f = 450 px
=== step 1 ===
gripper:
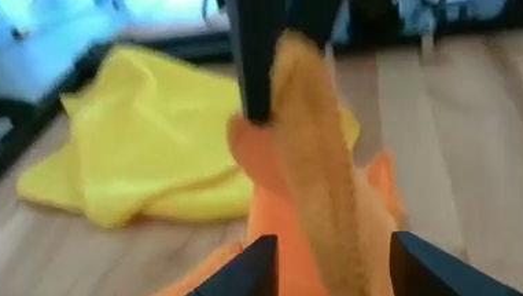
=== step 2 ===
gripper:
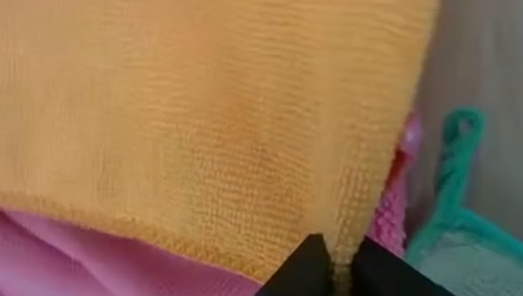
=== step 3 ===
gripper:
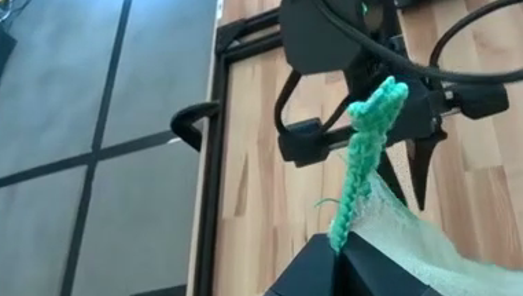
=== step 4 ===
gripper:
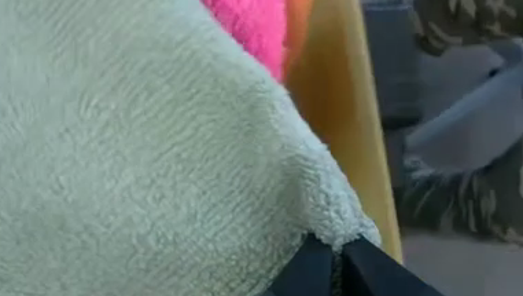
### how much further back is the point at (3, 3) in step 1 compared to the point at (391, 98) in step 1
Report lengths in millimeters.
My estimate is 4137 mm.

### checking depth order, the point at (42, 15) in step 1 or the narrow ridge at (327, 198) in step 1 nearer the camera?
The narrow ridge at (327, 198) in step 1, it seems.

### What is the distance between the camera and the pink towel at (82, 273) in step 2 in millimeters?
Around 164 mm.

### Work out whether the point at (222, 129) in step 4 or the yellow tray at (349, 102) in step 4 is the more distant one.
I think the yellow tray at (349, 102) in step 4.

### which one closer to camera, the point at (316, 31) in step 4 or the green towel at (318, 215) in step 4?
I'd say the green towel at (318, 215) in step 4.

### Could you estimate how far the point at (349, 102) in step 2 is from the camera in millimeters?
Roughly 102 mm.

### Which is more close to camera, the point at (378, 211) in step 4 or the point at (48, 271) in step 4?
The closer one is the point at (48, 271) in step 4.

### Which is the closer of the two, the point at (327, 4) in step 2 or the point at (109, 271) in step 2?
Looks like the point at (327, 4) in step 2.

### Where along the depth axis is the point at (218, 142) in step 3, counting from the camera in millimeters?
It's about 736 mm away.

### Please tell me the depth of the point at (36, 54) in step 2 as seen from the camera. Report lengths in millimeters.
Approximately 142 mm.

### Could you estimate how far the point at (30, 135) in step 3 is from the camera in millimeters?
Roughly 2686 mm from the viewpoint.

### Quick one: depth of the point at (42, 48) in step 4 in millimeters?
The depth is 130 mm.

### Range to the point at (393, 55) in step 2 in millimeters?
Somewhere near 97 mm.

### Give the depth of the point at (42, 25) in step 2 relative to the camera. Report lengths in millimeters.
Somewhere near 139 mm.

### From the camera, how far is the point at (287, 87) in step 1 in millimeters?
It's 86 mm away.

